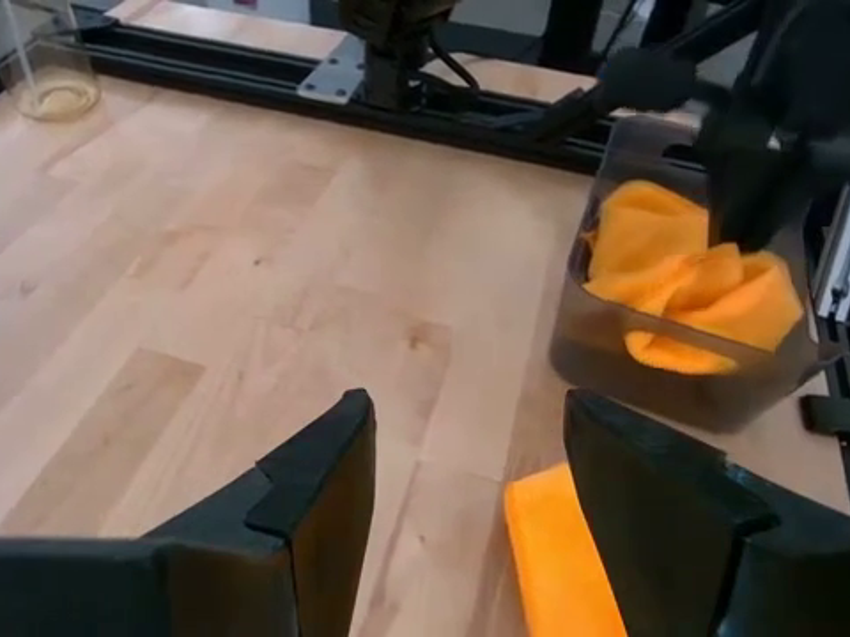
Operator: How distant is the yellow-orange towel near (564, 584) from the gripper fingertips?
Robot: approx. 17.6 cm
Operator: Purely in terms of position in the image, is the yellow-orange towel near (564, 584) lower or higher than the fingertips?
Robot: lower
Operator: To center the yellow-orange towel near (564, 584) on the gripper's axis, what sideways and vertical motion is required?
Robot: right: 5.5 cm, down: 13.6 cm
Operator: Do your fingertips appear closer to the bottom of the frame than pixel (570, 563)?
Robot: no
